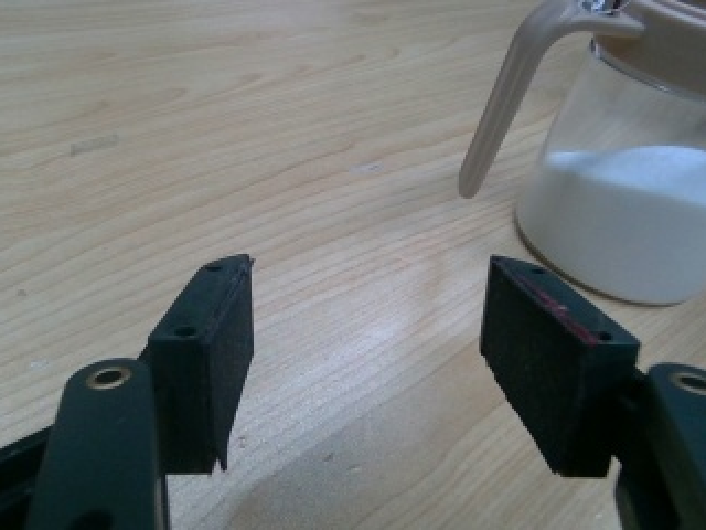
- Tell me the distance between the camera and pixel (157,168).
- Estimated at 20.4 cm.
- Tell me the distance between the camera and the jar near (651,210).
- Estimated at 16.4 cm.
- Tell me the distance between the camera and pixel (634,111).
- Estimated at 15.3 cm.
